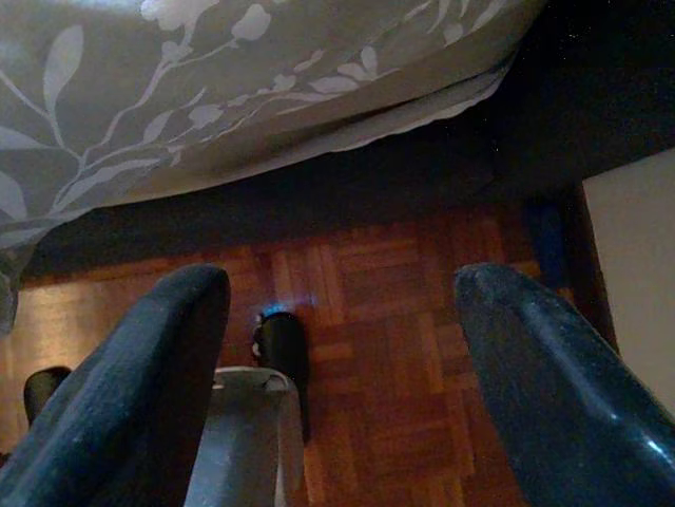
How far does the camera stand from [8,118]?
15.2cm

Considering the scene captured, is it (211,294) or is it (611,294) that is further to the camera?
(611,294)

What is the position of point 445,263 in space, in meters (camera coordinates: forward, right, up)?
(0.705, 0.183, -0.025)

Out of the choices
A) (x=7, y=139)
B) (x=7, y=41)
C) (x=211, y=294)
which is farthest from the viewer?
(x=7, y=139)

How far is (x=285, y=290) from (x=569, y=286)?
492 mm

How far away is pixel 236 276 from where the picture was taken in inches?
26.90

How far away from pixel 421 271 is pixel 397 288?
49 millimetres

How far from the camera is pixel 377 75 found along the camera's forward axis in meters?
0.219

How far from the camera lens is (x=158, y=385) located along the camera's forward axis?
0.197 feet

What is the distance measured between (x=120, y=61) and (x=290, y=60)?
66 mm

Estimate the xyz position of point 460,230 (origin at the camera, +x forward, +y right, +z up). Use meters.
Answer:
(0.707, 0.208, 0.030)

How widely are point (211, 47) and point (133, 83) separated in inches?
1.27

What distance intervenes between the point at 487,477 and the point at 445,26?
725 mm

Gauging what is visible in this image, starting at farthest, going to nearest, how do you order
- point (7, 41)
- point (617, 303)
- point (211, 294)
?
point (617, 303), point (7, 41), point (211, 294)

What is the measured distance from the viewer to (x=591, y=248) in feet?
2.125

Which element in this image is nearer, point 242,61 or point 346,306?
point 242,61

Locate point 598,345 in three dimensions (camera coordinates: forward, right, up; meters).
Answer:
(0.063, 0.040, -0.015)

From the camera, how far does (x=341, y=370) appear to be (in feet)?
2.261

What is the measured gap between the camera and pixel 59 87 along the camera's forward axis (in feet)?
0.478

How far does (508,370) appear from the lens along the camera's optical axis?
77 mm

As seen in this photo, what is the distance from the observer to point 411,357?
697 mm

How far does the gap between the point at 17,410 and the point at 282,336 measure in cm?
40.7
